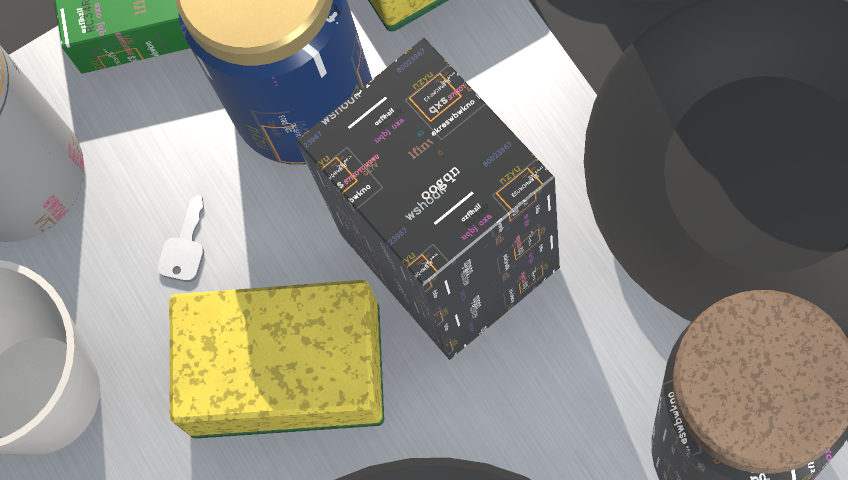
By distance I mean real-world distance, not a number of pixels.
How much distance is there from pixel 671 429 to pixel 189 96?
0.303 metres

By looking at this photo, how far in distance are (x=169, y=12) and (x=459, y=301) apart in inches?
8.07

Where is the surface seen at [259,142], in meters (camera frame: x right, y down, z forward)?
(-0.073, -0.043, 0.723)

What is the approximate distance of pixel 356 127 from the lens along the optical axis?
617 mm

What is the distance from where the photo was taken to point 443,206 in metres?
0.605

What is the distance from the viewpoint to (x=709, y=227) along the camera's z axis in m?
0.715

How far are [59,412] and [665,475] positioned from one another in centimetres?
24.7

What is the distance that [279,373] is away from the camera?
67.8cm

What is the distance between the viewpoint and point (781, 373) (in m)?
0.553

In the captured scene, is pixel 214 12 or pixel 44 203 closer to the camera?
pixel 214 12

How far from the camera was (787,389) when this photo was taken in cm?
55.1

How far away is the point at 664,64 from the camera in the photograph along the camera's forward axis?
2.390 ft

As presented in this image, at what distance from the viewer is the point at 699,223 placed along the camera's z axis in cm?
71.6

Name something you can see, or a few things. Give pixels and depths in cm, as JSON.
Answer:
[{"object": "box", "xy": [436, 196], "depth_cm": 60.6}, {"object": "sponge", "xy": [275, 359], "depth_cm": 68.0}]

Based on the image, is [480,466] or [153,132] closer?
[480,466]

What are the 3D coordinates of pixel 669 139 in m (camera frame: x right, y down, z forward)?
(0.110, -0.045, 0.729)

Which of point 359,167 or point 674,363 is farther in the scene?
point 359,167
